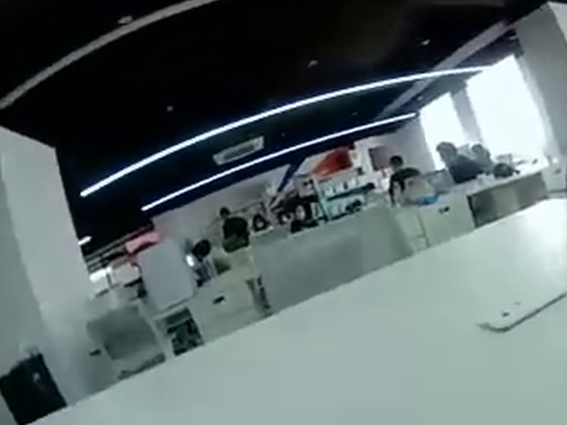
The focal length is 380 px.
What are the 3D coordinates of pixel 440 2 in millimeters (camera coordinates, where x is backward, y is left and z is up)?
(-3308, -1431, 2296)

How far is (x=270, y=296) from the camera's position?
1097mm

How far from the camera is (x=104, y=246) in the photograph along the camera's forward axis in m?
5.178

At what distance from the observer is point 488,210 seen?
108.10 inches

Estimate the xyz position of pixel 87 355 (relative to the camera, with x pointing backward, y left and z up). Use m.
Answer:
(-2.455, 1.550, -0.952)

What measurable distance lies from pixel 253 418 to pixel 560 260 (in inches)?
21.91

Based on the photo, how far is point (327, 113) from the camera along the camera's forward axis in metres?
5.442

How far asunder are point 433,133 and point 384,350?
17.627ft

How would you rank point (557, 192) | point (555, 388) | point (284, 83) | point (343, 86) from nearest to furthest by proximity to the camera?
1. point (555, 388)
2. point (557, 192)
3. point (284, 83)
4. point (343, 86)

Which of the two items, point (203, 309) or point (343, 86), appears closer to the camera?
point (203, 309)

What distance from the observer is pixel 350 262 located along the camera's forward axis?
1.112 m

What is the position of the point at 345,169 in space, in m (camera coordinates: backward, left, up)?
(-5.368, -0.860, 0.623)

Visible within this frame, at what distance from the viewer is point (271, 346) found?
715mm

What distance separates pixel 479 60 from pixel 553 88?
1.833 meters

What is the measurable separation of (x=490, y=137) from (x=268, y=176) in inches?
138.85

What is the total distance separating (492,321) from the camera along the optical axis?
42.0 centimetres

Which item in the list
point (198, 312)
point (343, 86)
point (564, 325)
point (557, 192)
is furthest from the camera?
point (343, 86)

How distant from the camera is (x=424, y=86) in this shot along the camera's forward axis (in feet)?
17.418

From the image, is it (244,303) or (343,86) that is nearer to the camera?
(244,303)

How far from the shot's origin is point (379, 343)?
1.694 ft

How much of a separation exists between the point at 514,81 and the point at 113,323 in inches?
226.57

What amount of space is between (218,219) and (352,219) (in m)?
4.381

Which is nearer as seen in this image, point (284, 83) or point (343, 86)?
point (284, 83)
